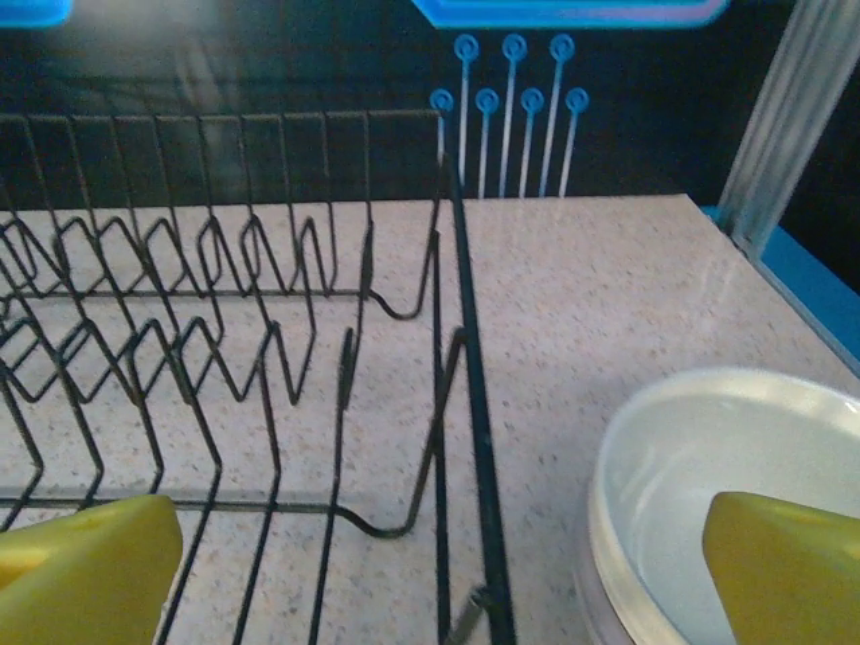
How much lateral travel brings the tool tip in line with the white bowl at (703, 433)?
9.8 centimetres right.
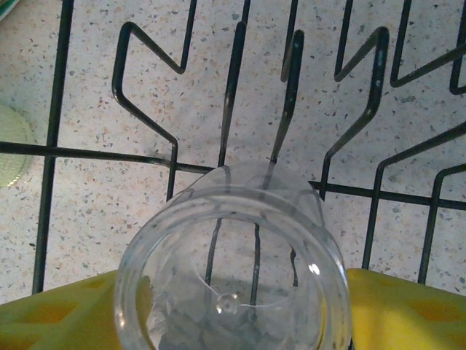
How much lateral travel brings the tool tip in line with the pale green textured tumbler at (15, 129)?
14.2 centimetres left.
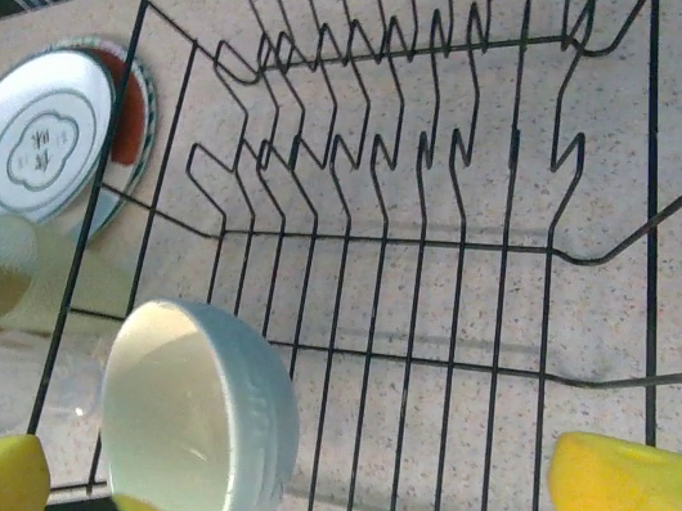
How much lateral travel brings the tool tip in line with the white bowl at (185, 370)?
5.3 centimetres left.
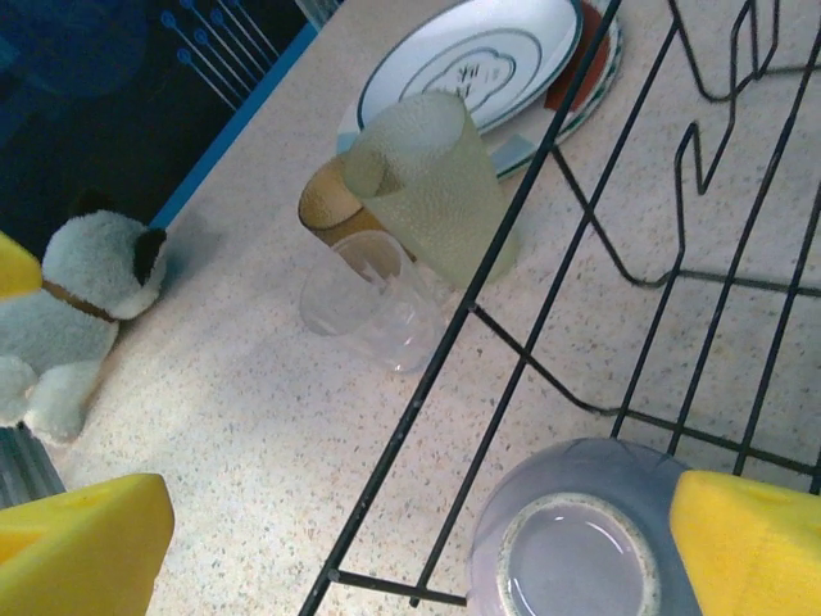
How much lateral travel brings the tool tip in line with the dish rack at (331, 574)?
2.9 centimetres left.
